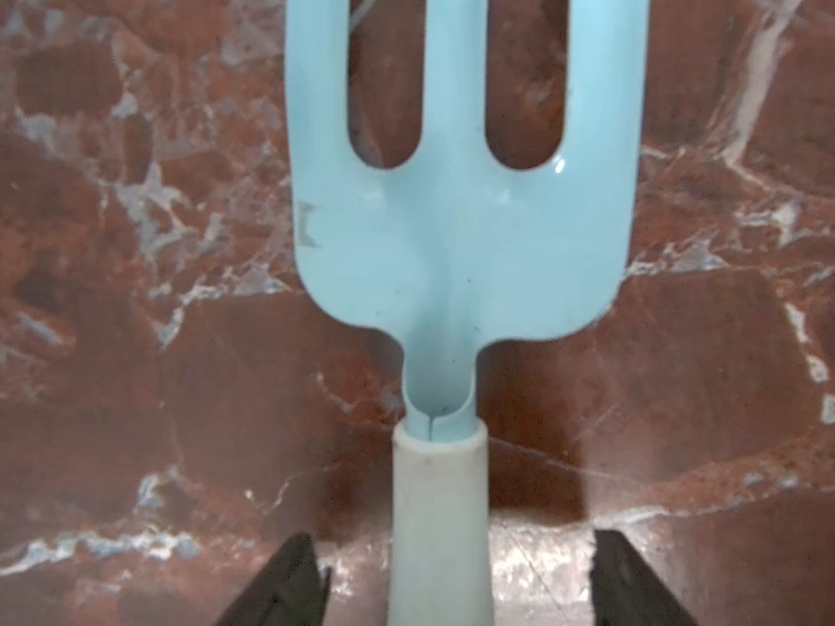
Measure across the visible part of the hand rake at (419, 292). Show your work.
Actual span ≈ 5.7 cm
Opposite edges: (308, 292), (616, 292)
Apparent span = 616 - 308 = 308 px
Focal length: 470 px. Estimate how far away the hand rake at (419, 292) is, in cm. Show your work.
Distance from the camera = focal length * actual span / apparent span = 470 * 5.7 / 308 = 8.7 cm
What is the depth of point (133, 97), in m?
0.090
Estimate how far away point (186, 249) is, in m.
0.094
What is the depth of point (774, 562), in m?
0.105
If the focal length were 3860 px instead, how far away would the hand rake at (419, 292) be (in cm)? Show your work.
Distance from the camera = focal length * actual span / apparent span = 3860 * 5.7 / 308 = 71.4 cm
